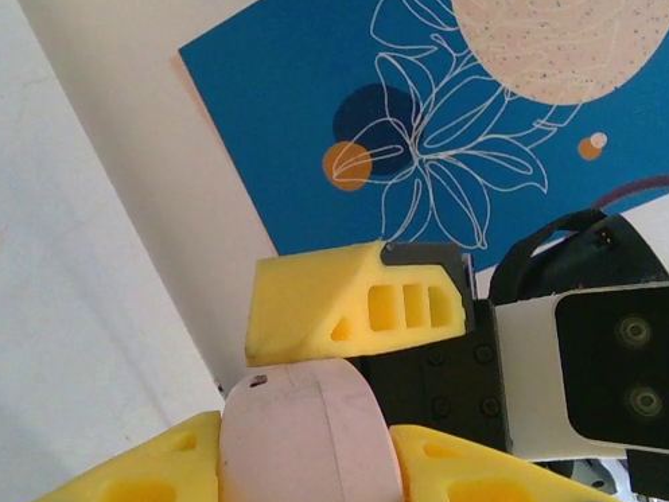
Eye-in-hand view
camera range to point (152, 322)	60 centimeters.
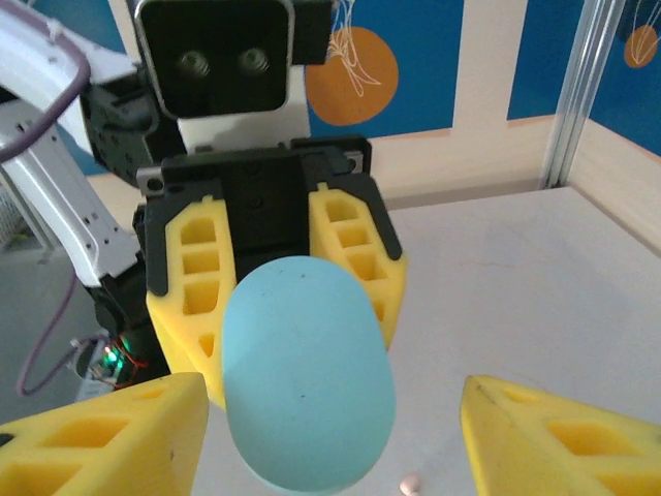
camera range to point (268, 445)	8 centimeters.
